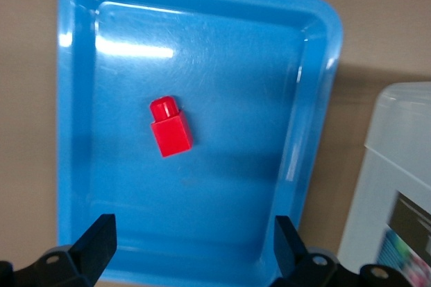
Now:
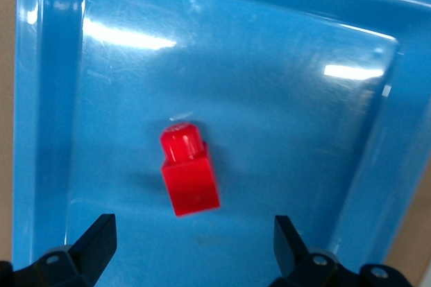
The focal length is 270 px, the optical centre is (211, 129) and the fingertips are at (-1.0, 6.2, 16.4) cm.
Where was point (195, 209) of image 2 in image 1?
[174, 151]
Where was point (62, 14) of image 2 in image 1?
[84, 32]
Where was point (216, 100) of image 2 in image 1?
[186, 80]
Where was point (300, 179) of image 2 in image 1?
[249, 131]
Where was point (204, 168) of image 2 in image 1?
[178, 122]
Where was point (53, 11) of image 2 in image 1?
[79, 30]
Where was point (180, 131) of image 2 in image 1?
[162, 100]
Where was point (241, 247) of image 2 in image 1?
[212, 185]
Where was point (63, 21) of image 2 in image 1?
[84, 37]
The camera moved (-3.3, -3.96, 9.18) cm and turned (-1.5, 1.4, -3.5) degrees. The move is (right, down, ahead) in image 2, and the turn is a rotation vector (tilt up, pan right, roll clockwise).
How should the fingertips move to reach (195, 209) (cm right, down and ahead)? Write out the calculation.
Same point in image 1: (174, 151)
Lens distortion: small
Corrected for the turn = (174, 151) rotated by (1.5, -1.4, 3.5) degrees = (166, 141)
Parallax in y = 141 - 209 = -68 px
Pixels from centre = 141 - 129 = 12 px
Depth = (focal length * move down - pixels from centre * move ahead) / parallax = (270 * (-3.96) - 12 * 9.18) / (-68) = (-1069.2 - 110.16) / (-68) = -1179.36 / (-68) = 17.3 cm
Right of the camera = (x - centre x) * depth / focal length = (195 - 211) * 17.3 / 270 = -1.0 cm
Down from the camera = (y - centre y) * depth / focal length = (209 - 129) * 17.3 / 270 = 5.1 cm
From the fingertips = (right, down, depth) - fingertips = (-1.0, 5.1, 17.3) - (-1.0, 6.2, 16.4) = (0.0, -1.1, 0.9) cm
Is that point where the fingertips would close? maybe
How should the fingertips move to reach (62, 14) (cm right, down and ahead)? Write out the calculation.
Same point in image 1: (84, 32)
Lens distortion: small
Corrected for the turn = (84, 32) rotated by (1.5, -1.4, 3.5) degrees = (81, 15)
Parallax in x = 81 - 62 = 19 px
Pixels from centre = 81 - 211 = -130 px
Depth = (focal length * move right - pixels from centre * move ahead) / parallax = (270 * (-3.3) - (-130) * 9.18) / 19 = (-891 - (-1193.4)) / 19 = 302.4 / 19 = 15.9 cm
Right of the camera: about -8.9 cm
Down from the camera: about -6.9 cm
From the fingertips = (right, down, depth) - fingertips = (-8.9, -6.9, 15.9) - (-1.0, 6.2, 16.4) = (-7.9, -13.1, -0.5) cm
Is that point where the fingertips would close? no
